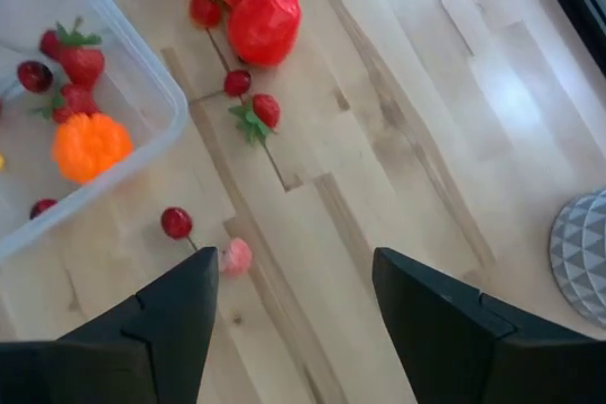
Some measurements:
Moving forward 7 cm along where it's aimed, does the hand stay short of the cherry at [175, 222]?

Yes.

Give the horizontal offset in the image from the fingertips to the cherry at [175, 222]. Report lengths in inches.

3.2 to the left

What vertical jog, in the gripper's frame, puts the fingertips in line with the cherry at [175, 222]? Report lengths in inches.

2.1 down

